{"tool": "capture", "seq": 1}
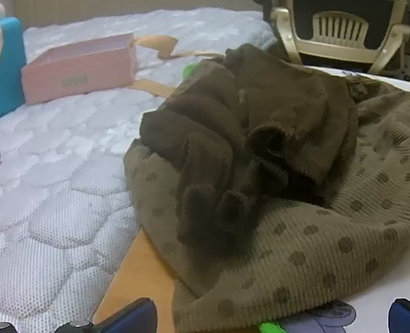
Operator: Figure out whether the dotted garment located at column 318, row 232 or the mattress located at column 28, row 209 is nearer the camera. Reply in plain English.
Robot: It looks like the dotted garment is nearer.
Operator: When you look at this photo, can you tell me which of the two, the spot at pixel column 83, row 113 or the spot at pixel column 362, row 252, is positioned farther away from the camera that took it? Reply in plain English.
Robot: The spot at pixel column 83, row 113 is deeper.
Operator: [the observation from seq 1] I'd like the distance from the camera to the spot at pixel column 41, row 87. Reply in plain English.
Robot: About 572 mm.
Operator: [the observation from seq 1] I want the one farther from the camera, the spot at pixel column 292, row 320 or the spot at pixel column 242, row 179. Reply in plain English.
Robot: The more distant is the spot at pixel column 242, row 179.
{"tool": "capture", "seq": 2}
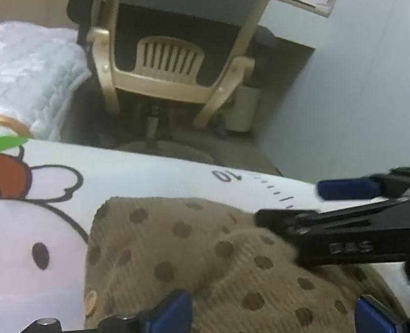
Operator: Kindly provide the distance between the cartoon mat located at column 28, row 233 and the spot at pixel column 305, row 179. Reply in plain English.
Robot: Somewhere around 1328 mm.
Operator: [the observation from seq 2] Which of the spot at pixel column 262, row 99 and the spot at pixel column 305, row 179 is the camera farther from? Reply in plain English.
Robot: The spot at pixel column 262, row 99 is further.
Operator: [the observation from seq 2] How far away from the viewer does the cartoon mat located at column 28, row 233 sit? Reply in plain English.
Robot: It's about 236 mm away.
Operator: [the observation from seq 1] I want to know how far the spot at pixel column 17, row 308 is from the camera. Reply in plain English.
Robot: It's roughly 220 mm from the lens.
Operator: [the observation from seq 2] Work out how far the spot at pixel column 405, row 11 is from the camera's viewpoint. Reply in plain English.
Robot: Maybe 969 mm.
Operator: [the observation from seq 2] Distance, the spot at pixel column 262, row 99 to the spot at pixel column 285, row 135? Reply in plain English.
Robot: It's about 338 mm.
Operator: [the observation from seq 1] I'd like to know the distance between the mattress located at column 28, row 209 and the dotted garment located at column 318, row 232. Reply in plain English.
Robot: Around 256 mm, point to point.
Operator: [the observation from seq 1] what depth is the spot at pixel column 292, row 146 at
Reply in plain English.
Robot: Close to 249 mm.
